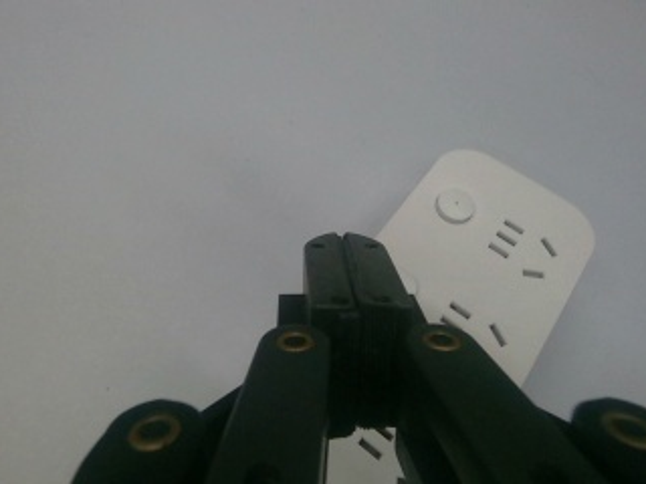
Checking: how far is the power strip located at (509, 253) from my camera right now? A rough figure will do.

161 mm or so.

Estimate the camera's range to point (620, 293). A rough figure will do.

About 193 mm from the camera.

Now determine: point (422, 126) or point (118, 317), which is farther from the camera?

Point (422, 126).

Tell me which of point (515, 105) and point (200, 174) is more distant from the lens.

Point (515, 105) is more distant.

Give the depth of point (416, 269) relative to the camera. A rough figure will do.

Close to 155 mm.

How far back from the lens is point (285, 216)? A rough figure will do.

Point (285, 216) sits about 195 mm away.

